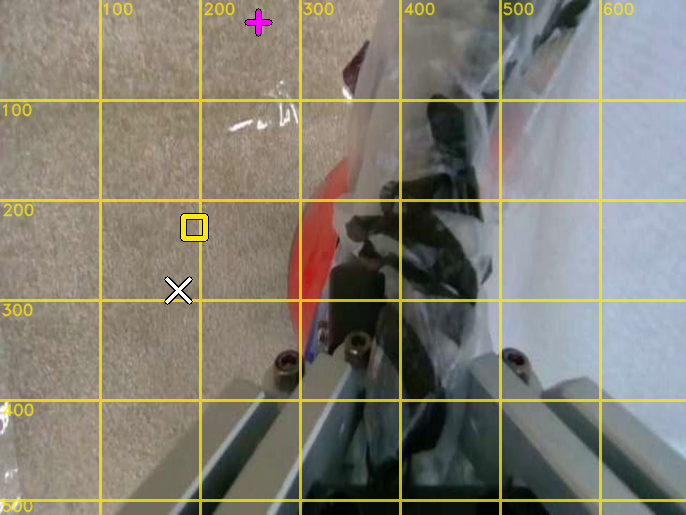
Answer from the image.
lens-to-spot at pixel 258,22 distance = 16.9 inches
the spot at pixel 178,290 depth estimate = 14.2 inches
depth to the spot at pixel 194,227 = 14.7 inches
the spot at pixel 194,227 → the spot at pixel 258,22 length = 8.2 inches
